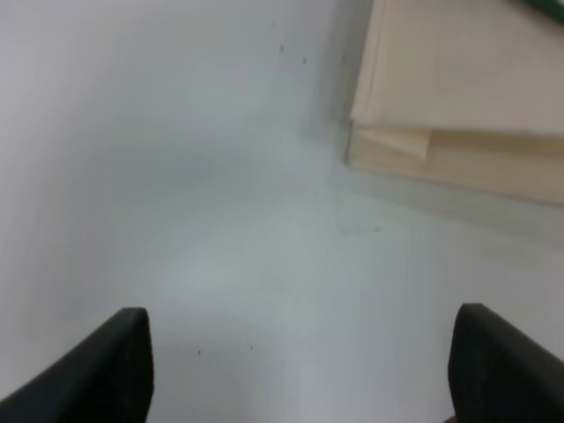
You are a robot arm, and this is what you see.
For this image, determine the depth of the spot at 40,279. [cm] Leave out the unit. 37.3
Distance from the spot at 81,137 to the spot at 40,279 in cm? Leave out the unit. 11.6
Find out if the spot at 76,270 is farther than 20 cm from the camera Yes
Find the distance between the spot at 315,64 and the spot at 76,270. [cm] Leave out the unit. 25.1
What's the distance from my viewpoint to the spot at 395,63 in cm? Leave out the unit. 39.0
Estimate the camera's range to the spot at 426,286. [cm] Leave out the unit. 37.0
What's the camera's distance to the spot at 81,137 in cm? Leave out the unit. 42.3
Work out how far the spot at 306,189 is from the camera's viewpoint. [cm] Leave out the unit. 40.3
